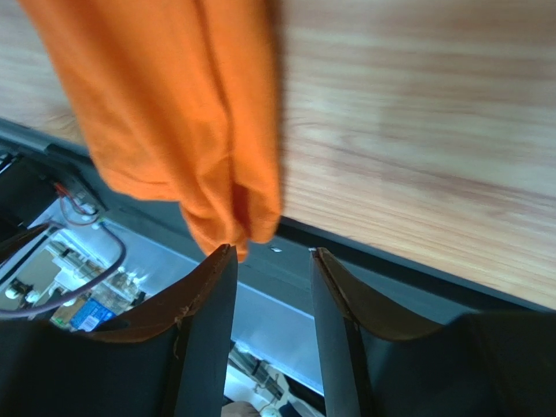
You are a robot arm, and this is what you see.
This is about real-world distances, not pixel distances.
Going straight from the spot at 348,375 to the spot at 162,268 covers 524 millimetres.
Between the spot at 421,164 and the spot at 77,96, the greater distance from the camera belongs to the spot at 77,96.
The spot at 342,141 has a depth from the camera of 150 millimetres.
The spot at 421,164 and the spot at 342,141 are 31 millimetres apart.
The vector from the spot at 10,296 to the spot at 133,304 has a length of 683 millimetres.
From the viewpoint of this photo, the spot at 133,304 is 824 millimetres away.
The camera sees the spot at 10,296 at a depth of 1206 millimetres.
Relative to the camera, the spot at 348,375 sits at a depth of 64 millimetres.
